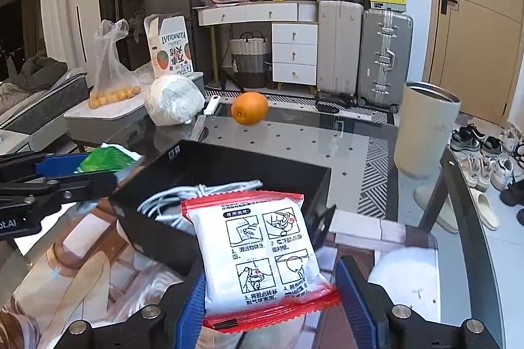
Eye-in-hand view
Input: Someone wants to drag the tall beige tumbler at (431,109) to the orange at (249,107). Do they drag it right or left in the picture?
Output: Left.
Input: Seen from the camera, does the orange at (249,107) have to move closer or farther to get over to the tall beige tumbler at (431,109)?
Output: Closer.
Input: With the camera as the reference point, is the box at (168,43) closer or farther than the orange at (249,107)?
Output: Farther.
